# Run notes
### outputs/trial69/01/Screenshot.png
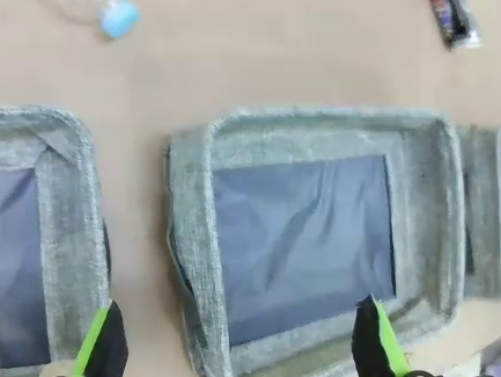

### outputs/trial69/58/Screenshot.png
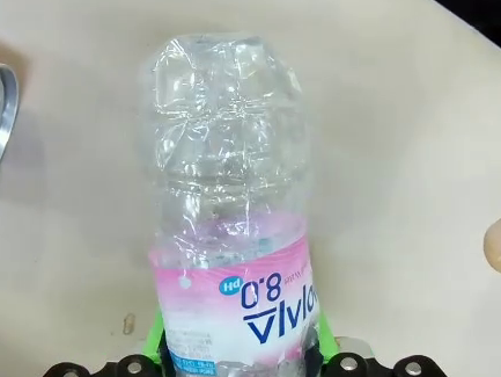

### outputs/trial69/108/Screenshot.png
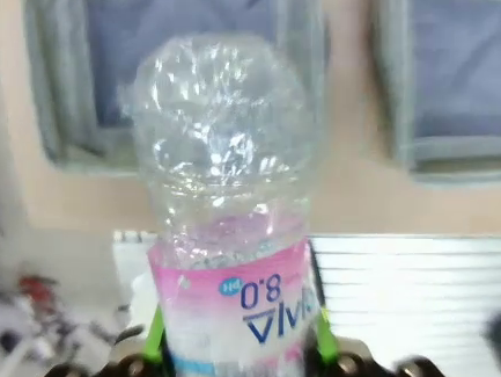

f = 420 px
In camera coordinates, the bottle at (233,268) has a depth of 4in.
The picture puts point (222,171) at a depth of 4in.
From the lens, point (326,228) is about 19in away.
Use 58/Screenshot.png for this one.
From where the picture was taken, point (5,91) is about 5in away.
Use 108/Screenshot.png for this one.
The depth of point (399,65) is 13in.
